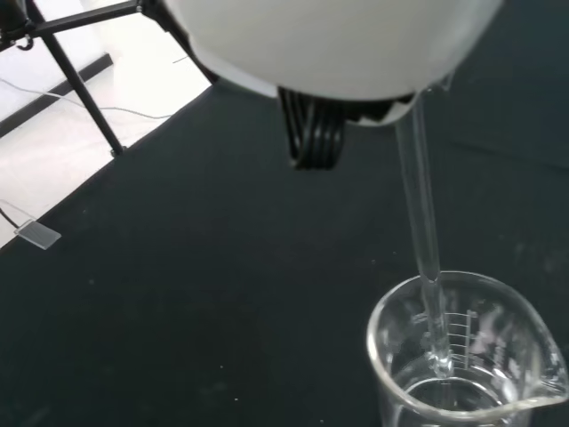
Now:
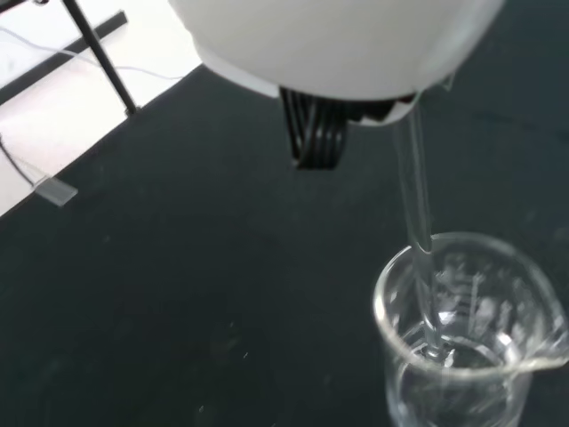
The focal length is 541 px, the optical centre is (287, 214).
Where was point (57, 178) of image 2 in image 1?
[40, 222]
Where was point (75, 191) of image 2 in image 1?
[58, 235]
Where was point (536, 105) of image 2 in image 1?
[518, 138]
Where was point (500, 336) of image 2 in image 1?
[496, 374]
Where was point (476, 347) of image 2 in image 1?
[472, 385]
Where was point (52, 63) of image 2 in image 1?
[38, 105]
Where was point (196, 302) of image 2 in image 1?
[184, 345]
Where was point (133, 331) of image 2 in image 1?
[119, 378]
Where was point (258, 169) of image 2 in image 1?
[245, 207]
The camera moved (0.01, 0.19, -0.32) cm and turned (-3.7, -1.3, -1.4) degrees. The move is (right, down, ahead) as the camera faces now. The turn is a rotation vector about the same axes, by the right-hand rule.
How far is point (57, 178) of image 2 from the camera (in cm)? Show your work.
Same point in image 1: (40, 222)
Lens distortion: small
With the camera's turn undone = (40, 222) rotated by (3.7, 1.3, 1.4) degrees = (55, 181)
Disparity in y = 181 - 178 = 3 px, too small to triangulate
Depth by eye ≈ 48.4 cm
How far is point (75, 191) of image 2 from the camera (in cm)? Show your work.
Same point in image 1: (58, 235)
Lens distortion: small
With the camera's turn undone = (58, 235) rotated by (3.7, 1.3, 1.4) degrees = (72, 195)
Disparity in y = 195 - 191 = 4 px, too small to triangulate
Depth by eye ≈ 46.7 cm
